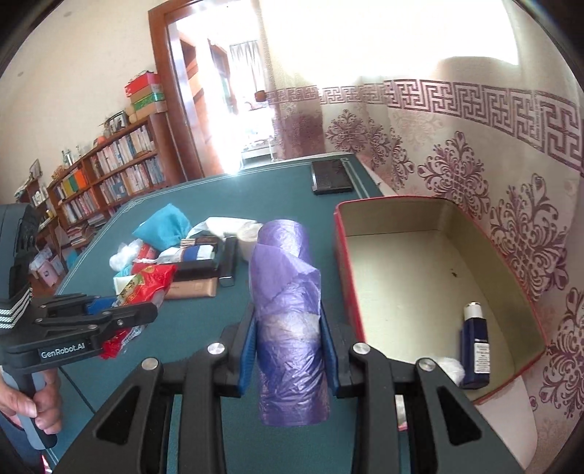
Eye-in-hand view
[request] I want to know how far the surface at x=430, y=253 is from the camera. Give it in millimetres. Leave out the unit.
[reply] 252
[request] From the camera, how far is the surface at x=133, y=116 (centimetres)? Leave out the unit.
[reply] 110.2
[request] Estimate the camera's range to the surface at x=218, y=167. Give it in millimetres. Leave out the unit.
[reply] 2265
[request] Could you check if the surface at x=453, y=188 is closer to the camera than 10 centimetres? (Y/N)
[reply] N
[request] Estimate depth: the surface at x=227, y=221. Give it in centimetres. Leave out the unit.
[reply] 36.7
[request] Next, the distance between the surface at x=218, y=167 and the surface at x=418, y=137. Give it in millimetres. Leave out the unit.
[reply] 2343
